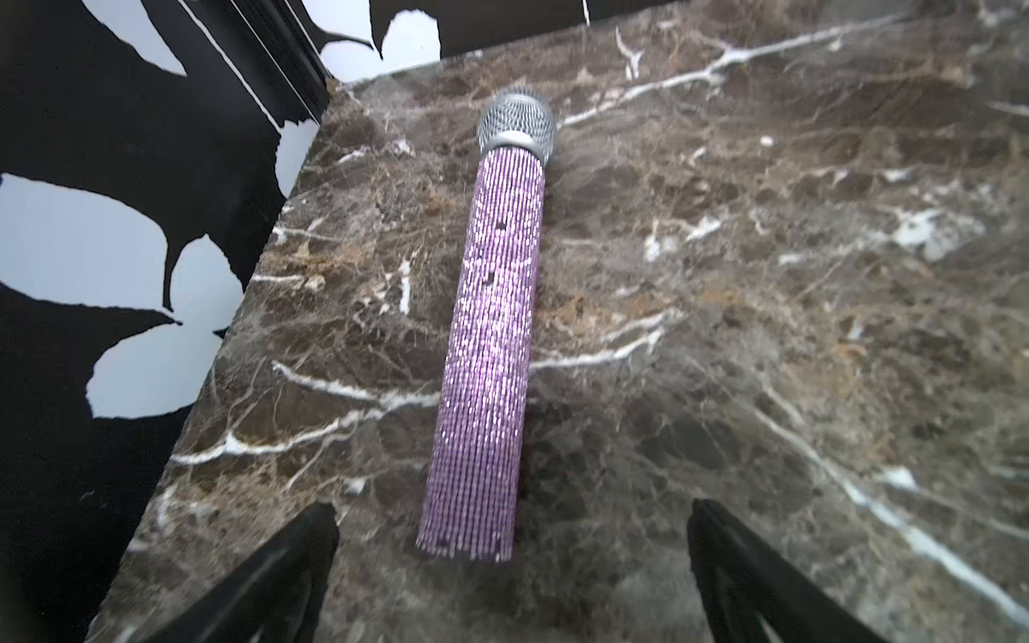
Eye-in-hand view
[request] Am I right that the glittery purple microphone is wider than 0.6 inches? Yes or no?
[reply] Yes
[request] Compute the real length of the glittery purple microphone. In inches, please. Tell me briefly.
[reply] The maximum extent of the glittery purple microphone is roughly 8.6 inches.
[request] I'd like the distance from the camera to the glittery purple microphone. In inches, please. Tell me briefly.
[reply] In camera coordinates, the glittery purple microphone has a depth of 5.9 inches.
